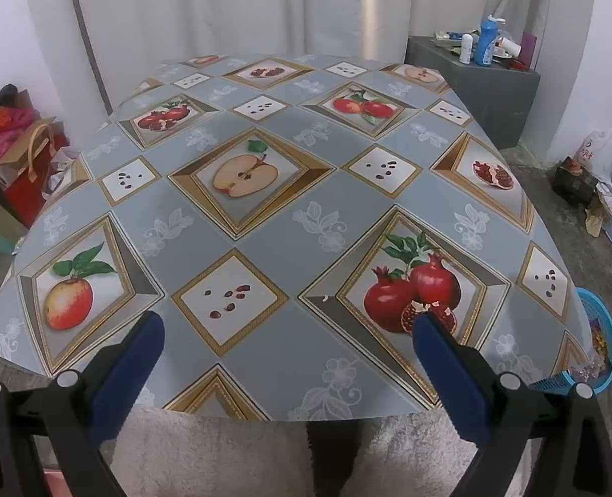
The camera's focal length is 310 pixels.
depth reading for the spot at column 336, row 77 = 17.6 inches
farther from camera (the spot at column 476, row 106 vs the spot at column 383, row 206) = the spot at column 476, row 106
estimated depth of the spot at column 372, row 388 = 7.0 inches
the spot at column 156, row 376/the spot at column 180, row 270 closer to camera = the spot at column 156, row 376
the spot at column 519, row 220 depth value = 10.5 inches
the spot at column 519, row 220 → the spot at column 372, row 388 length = 9.1 inches
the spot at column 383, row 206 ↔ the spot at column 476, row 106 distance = 37.6 inches
